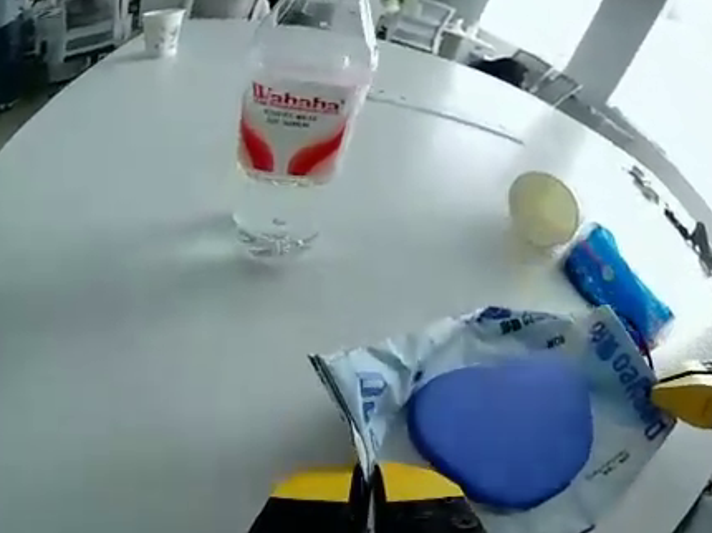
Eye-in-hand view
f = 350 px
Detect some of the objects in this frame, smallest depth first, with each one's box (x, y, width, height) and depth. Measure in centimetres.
1. blue oval object: [407, 353, 186, 157], 15.1 cm
2. paper cup: [508, 172, 73, 76], 27.4 cm
3. blue snack packet: [563, 225, 111, 124], 28.6 cm
4. white office chair: [533, 68, 48, 40], 158.6 cm
5. white office chair: [512, 50, 43, 44], 179.1 cm

